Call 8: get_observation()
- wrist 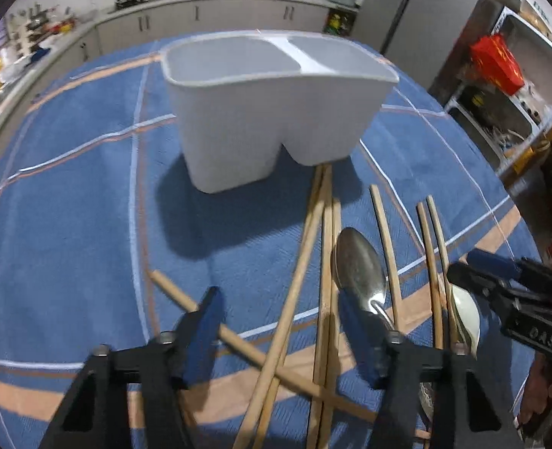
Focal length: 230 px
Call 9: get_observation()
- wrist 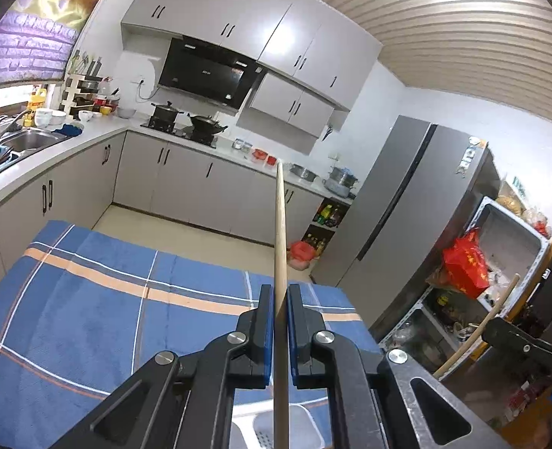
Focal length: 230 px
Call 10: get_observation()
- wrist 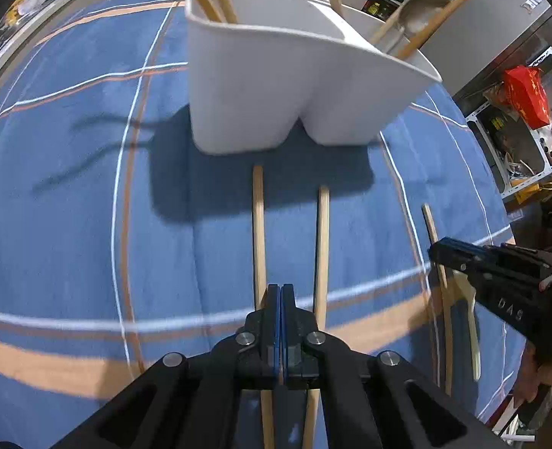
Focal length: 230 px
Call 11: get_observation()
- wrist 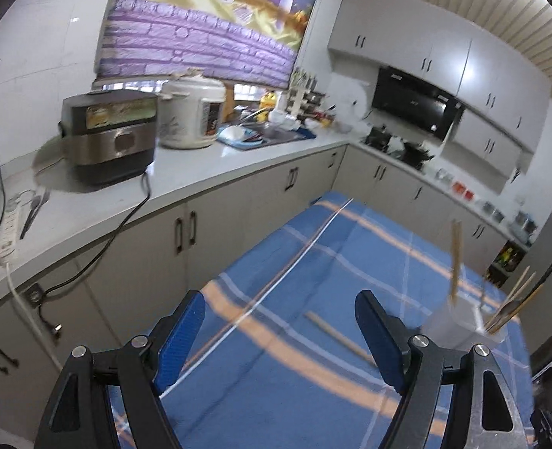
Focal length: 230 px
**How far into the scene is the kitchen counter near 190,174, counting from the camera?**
about 680 millimeters

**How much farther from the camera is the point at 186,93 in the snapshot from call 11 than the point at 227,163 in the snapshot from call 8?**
540 millimeters

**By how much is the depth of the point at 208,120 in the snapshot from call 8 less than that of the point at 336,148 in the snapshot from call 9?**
2609 millimeters

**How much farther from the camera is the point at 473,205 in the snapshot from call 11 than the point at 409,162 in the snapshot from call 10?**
1566 millimeters

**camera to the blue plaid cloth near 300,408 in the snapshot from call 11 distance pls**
about 210 millimeters

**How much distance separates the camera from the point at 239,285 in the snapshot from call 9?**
about 513 millimeters

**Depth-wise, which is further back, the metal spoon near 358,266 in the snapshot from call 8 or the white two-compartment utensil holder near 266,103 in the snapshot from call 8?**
the metal spoon

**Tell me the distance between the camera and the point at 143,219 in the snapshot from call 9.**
about 1853 millimeters

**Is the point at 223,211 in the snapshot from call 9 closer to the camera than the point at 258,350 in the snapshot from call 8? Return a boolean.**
false

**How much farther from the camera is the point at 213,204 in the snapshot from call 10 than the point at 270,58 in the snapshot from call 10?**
about 57 millimeters

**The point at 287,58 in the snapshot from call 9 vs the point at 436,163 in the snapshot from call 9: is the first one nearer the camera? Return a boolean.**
false

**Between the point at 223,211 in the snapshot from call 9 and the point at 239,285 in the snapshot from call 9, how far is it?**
about 1701 millimeters

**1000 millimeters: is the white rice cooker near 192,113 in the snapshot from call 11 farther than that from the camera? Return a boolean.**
false

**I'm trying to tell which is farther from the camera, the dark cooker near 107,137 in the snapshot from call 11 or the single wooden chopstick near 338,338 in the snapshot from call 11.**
the dark cooker

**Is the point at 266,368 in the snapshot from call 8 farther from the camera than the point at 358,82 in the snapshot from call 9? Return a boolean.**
false

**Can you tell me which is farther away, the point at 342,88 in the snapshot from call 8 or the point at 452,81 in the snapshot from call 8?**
the point at 452,81 in the snapshot from call 8

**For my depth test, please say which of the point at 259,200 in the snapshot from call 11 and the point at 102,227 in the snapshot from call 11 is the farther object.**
the point at 259,200 in the snapshot from call 11

